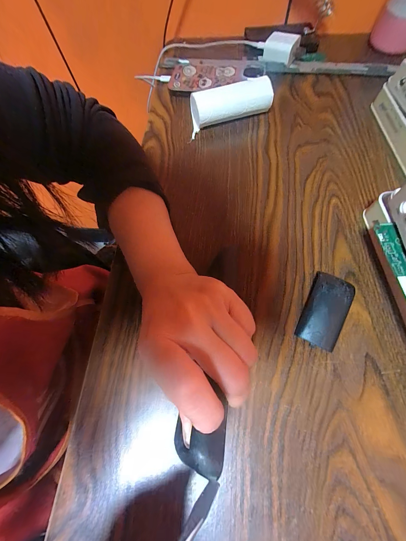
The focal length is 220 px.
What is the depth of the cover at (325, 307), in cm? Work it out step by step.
Edges: (337, 277), (311, 345)
Physical span ≈ 6.5 cm
Span in pixels = √((337 − 311)² + (345 − 277)²) = 73 px
Depth = focal length × physical span ÷ span in pixels = 220 × 6.5 ÷ 73 = 19.6 cm
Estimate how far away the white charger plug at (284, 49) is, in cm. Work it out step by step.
Edges: (264, 44), (296, 51)
Physical span ≈ 4.9 cm
Span in pixels = √((296 − 264)² + (51 − 44)²) = 33 px
Depth = focal length × physical span ÷ span in pixels = 220 × 4.9 ÷ 33 = 32.7 cm
